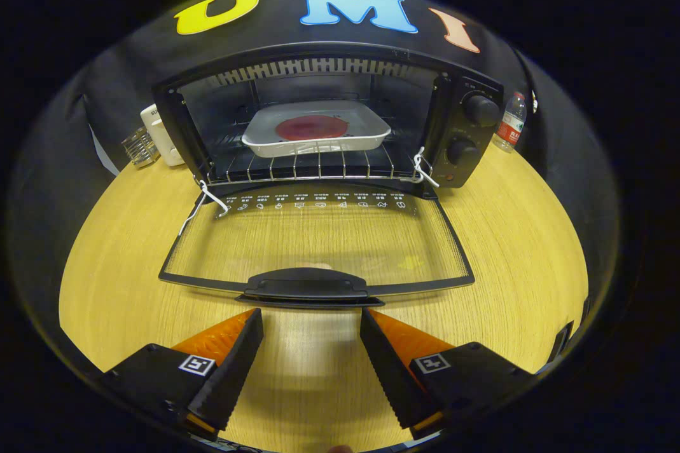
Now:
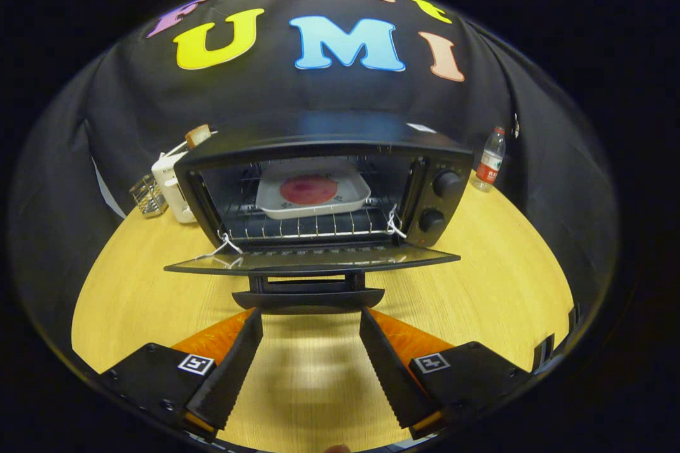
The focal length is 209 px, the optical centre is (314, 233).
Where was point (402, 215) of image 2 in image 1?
[426, 146]
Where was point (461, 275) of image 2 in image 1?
[490, 233]
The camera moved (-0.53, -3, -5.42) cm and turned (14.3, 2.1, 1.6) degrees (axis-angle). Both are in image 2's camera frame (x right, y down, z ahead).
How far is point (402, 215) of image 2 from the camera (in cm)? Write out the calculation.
Same point in image 1: (426, 146)
Lens distortion: too large to triangulate
Depth by eye: about 23.0 cm
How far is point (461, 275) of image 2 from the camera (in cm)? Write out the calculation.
Same point in image 1: (490, 233)
Lens distortion: too large to triangulate
Depth by eye: about 24.7 cm
